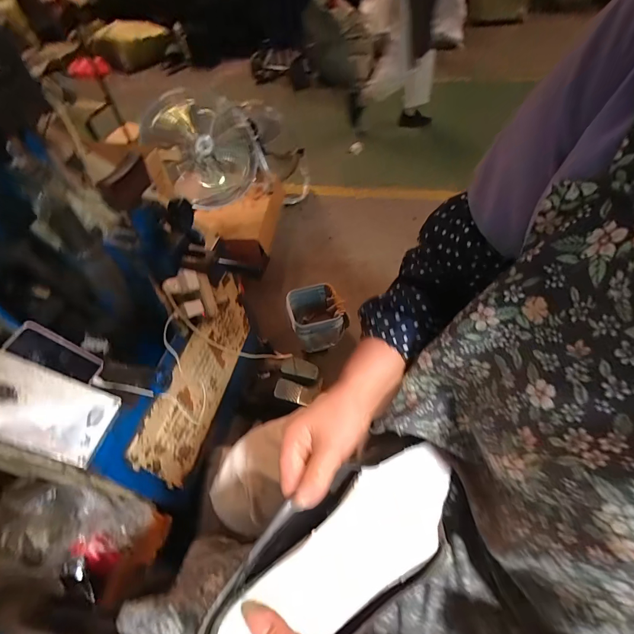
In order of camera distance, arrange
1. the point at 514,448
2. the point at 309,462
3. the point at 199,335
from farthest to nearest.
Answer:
the point at 199,335, the point at 309,462, the point at 514,448

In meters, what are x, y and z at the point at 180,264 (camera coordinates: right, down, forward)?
(-0.241, -0.093, 0.603)

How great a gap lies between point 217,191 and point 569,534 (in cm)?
189.3

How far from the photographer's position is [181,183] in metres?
1.571

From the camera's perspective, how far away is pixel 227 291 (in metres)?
1.058

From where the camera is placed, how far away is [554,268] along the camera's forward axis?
0.717 ft

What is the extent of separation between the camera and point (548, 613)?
0.836 ft

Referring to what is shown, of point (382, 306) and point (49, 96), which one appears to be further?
point (49, 96)

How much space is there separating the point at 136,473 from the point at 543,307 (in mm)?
803

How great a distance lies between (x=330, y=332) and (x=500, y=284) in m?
1.163

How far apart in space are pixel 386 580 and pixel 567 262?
26.2cm

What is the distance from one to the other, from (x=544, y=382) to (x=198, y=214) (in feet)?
5.619

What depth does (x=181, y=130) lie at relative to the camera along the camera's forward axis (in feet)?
5.014

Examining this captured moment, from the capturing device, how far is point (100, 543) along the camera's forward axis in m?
0.716

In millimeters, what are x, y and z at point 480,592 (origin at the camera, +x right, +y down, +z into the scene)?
(157, 264, 328)

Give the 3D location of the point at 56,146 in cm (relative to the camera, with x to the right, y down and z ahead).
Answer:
(-53.9, -35.2, 70.7)

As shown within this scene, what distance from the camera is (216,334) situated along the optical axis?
3.371ft

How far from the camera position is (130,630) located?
39.5 centimetres

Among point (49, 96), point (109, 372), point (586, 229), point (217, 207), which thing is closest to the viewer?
point (586, 229)

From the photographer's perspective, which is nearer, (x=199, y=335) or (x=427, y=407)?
(x=427, y=407)

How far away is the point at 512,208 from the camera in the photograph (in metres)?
0.279

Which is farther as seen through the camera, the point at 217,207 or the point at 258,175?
the point at 258,175

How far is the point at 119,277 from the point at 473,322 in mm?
681
